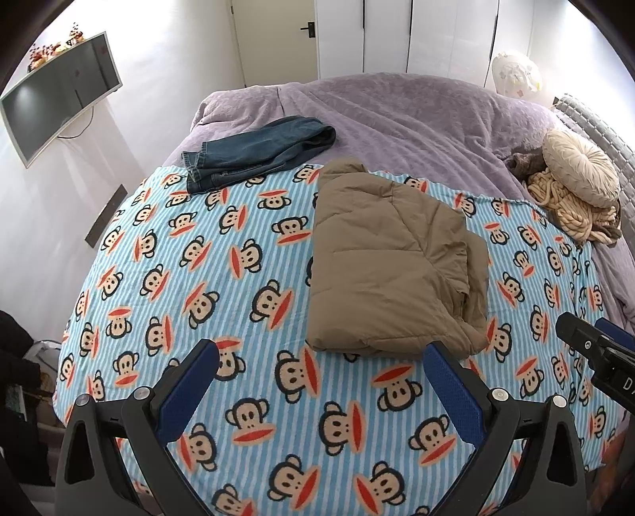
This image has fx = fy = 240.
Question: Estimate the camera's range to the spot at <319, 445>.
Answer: Approximately 29.1 cm.

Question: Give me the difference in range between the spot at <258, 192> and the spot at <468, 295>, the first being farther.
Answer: Approximately 25.3 cm.

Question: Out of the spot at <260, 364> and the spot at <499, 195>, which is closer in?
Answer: The spot at <260, 364>.

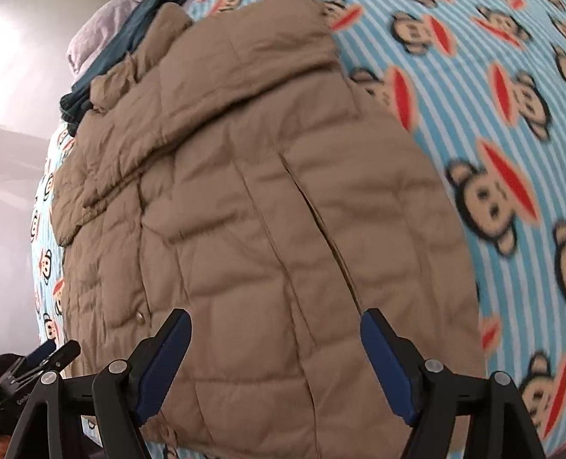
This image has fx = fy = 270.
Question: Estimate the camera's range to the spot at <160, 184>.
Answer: Approximately 25.4 cm.

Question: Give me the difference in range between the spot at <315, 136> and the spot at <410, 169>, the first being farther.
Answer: Approximately 2.9 cm.

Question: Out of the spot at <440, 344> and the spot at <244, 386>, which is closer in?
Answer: The spot at <440, 344>.

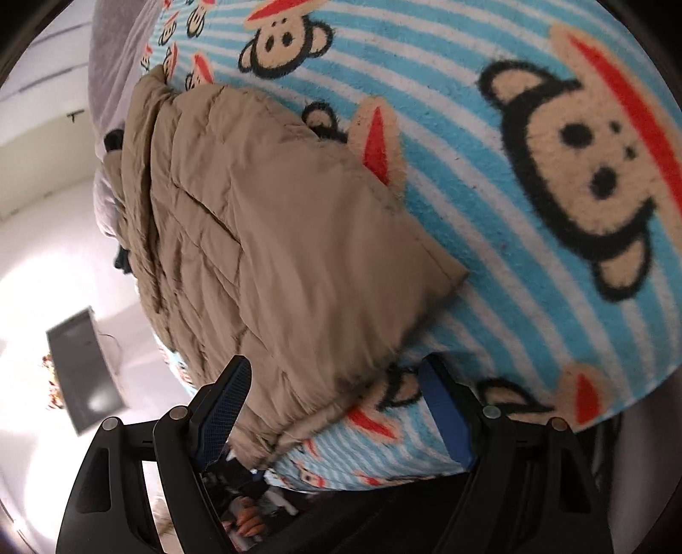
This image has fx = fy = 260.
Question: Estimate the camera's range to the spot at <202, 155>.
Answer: Approximately 14.8 cm.

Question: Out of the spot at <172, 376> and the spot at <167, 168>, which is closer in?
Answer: The spot at <167, 168>.

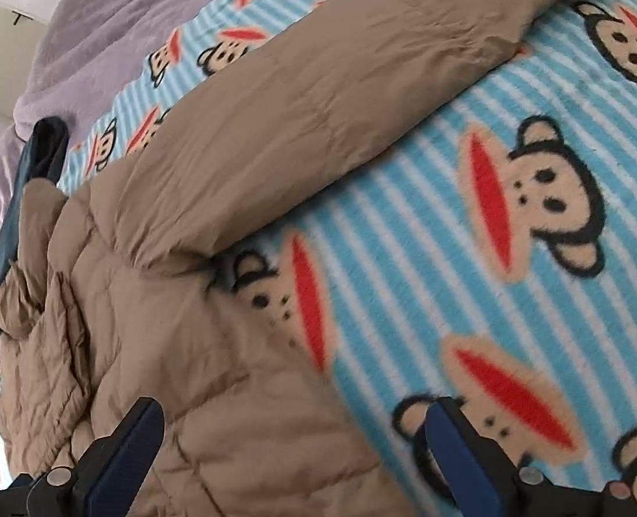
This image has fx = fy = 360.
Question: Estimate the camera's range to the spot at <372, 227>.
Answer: Approximately 18.3 cm.

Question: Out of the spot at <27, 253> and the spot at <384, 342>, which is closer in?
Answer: The spot at <384, 342>.

